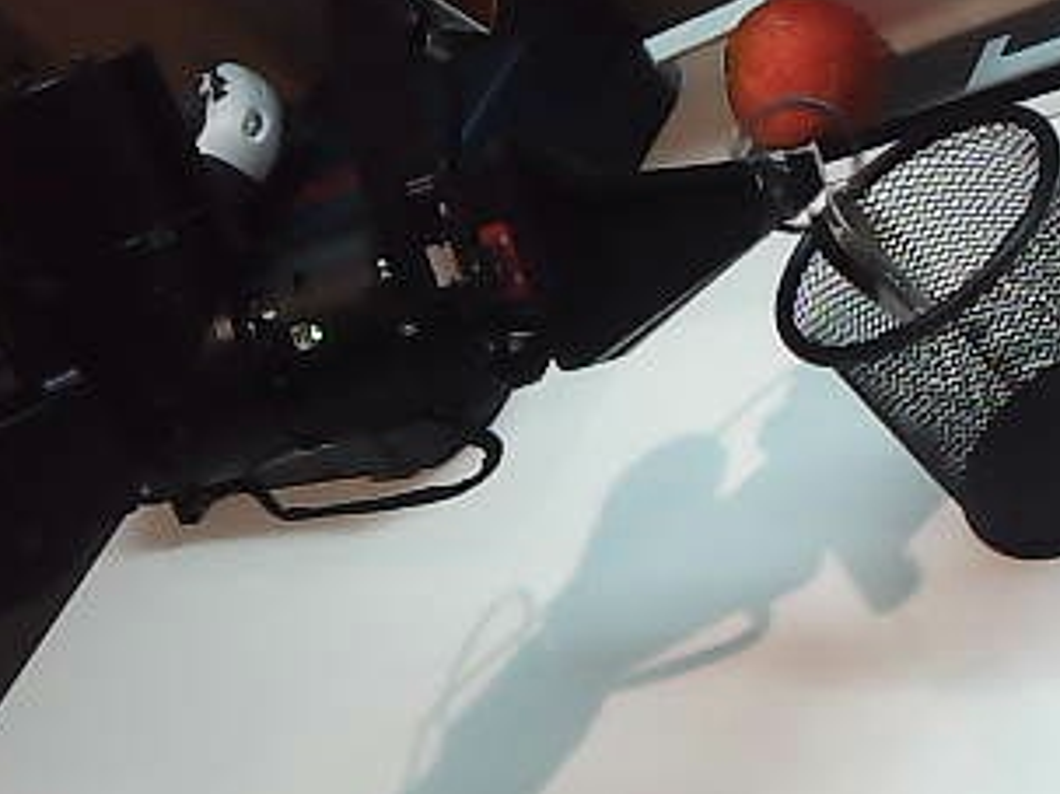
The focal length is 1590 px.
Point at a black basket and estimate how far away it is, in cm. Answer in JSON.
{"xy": [1023, 365], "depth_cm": 43.0}
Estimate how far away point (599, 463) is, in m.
0.688
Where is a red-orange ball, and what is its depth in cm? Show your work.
Location: (799, 50)
Edge pixels: (725, 69), (886, 69)
Size in pixels = 886 - 725 = 161 px
True size ≈ 7.2 cm
Depth = focal length · true size / size in pixels = 1590 · 7.2 / 161 = 71.1 cm
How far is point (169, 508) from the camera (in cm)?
102.7
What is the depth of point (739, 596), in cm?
56.2
